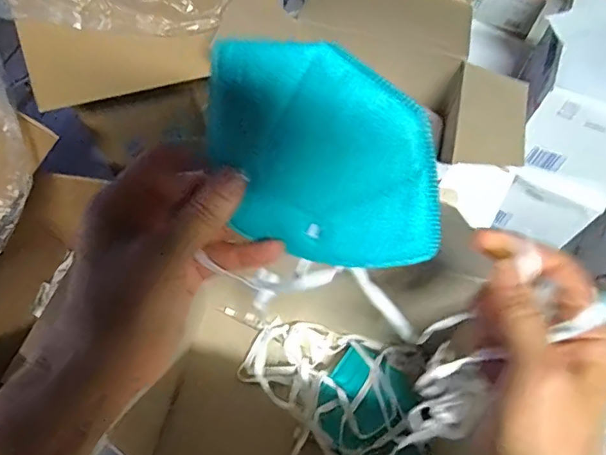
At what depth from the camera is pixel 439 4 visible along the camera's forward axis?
745 mm

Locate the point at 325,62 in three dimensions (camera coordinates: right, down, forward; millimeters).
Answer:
(11, -77, 234)

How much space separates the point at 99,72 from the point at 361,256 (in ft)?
2.045

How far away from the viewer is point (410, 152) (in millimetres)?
237

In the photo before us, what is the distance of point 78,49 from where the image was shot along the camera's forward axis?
72.1cm

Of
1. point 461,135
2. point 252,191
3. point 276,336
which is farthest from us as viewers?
point 461,135

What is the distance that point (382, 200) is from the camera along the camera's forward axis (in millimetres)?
246

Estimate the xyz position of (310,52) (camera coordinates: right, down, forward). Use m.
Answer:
(0.003, -0.083, 0.235)

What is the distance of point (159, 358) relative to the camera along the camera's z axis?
255 millimetres

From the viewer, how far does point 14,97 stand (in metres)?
0.689

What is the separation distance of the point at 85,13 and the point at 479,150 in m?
0.592

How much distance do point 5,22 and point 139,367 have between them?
0.671m

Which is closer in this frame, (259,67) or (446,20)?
(259,67)

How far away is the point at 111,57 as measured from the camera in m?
0.730

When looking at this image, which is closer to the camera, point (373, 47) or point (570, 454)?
point (570, 454)

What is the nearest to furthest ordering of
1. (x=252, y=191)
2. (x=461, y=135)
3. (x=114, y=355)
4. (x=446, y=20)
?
(x=114, y=355) → (x=252, y=191) → (x=461, y=135) → (x=446, y=20)

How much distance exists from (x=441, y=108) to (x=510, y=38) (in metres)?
0.301

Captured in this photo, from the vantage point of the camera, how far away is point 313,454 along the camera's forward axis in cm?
49.2

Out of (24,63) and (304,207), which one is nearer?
(304,207)

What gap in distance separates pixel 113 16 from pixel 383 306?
2.060ft

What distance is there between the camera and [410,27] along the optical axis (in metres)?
0.763

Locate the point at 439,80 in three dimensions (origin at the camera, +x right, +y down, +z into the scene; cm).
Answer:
(21.2, -22.9, 77.8)

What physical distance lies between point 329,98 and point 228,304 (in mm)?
378
